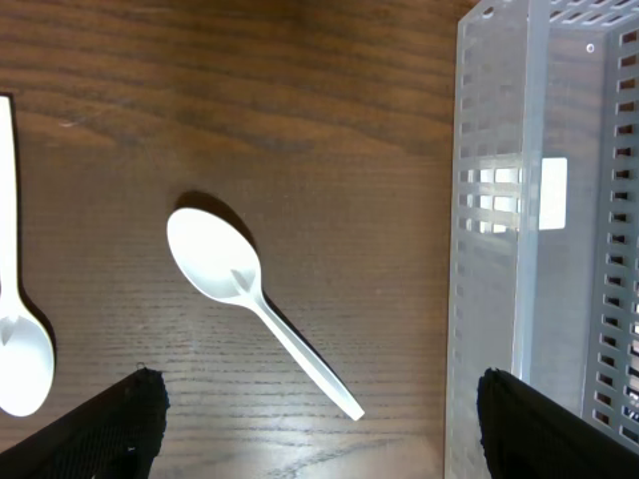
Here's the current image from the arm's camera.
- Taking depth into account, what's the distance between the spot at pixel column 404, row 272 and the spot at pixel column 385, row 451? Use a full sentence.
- Between the spot at pixel column 404, row 272 and the spot at pixel column 385, row 451, the distance is 12.0 cm.
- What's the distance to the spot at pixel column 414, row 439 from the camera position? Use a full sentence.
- The spot at pixel column 414, row 439 sits 28.5 cm from the camera.
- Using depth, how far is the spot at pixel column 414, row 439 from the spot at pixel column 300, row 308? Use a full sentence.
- Measured point to point, the spot at pixel column 414, row 439 and the spot at pixel column 300, row 308 are 12.1 cm apart.
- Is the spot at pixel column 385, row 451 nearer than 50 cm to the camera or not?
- Yes
